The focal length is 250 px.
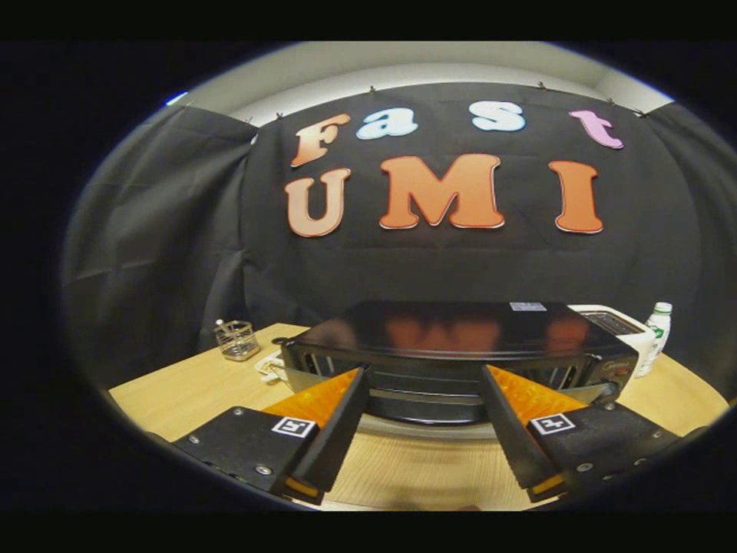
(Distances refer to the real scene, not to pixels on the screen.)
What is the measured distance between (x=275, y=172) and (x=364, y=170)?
1.367 ft

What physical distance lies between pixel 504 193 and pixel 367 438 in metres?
0.712

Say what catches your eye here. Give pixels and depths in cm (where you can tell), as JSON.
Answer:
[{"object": "wooden table", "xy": [180, 392]}, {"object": "toaster oven", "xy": [456, 345], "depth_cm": 22.2}, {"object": "plastic bottle", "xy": [662, 330]}]

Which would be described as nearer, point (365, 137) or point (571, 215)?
point (571, 215)

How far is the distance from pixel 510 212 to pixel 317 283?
69.1 centimetres

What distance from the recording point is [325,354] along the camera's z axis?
0.240 meters

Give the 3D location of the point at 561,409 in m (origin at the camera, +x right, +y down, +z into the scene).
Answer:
(0.080, 0.068, 0.070)

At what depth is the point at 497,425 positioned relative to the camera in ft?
0.295

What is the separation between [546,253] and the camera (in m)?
0.563

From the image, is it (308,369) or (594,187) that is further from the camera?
(594,187)

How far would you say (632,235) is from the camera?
42.1 centimetres

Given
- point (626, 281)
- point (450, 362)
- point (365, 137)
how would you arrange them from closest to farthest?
point (450, 362)
point (626, 281)
point (365, 137)

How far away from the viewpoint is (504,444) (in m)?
0.076

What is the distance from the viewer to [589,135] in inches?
16.33

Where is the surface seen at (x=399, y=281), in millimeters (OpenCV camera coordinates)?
(94, 17, 762)

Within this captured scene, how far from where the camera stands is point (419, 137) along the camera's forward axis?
0.654 metres

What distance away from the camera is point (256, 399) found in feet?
1.323

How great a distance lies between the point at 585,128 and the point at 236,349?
4.186 ft
